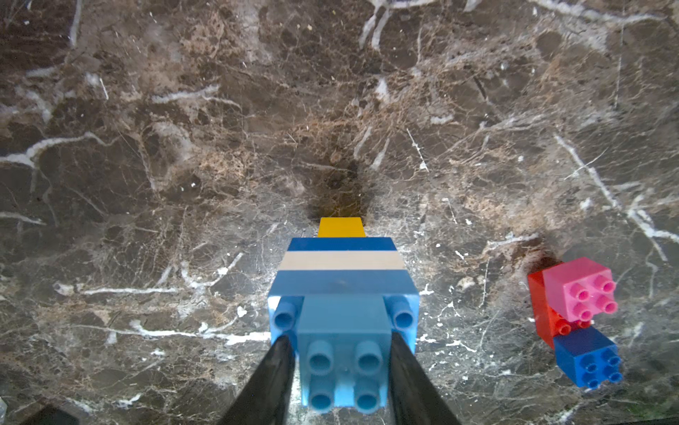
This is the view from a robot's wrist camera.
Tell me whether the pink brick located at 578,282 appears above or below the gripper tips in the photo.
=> Above.
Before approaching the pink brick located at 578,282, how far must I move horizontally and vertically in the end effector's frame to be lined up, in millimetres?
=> 167 mm to the right and 27 mm down.
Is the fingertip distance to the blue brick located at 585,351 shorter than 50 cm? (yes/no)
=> Yes.
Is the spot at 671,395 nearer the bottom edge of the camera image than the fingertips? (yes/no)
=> Yes.
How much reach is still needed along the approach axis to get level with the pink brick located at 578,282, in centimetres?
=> Roughly 6.6 cm.
